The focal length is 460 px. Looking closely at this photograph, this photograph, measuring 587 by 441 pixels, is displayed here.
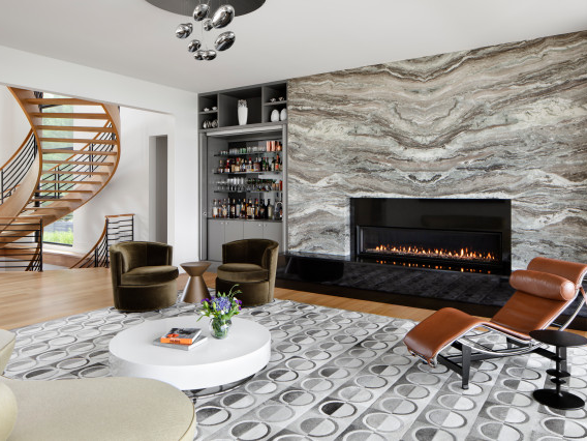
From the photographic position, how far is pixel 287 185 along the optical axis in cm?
691

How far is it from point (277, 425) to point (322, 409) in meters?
0.34

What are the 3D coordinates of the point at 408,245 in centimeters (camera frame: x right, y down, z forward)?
(152, 33, 609)

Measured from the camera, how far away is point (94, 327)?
4.45 metres

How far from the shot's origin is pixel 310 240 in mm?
6719

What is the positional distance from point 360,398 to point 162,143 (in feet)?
23.3

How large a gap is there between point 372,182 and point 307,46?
1.96 metres

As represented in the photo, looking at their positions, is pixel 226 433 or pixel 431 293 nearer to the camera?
pixel 226 433

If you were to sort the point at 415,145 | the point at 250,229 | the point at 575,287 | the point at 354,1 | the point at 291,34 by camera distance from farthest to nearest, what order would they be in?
the point at 250,229 > the point at 415,145 > the point at 291,34 > the point at 354,1 > the point at 575,287

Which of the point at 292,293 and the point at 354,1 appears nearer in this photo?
the point at 354,1

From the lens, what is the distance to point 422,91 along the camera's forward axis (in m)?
5.77

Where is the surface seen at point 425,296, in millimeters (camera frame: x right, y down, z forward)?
(1552, 895, 5441)

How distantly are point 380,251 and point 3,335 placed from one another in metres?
4.59

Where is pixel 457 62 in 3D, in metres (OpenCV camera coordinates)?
(1.96, -1.89, 5.53)

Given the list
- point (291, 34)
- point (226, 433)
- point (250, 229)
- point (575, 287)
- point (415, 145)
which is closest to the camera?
point (226, 433)

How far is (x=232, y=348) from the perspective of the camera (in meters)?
3.07

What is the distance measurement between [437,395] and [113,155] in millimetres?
7747

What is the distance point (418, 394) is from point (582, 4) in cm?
370

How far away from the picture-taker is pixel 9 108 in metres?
10.8

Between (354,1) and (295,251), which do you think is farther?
(295,251)

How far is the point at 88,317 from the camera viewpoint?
15.9ft

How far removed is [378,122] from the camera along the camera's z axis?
611 cm

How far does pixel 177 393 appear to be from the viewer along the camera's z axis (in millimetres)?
1996
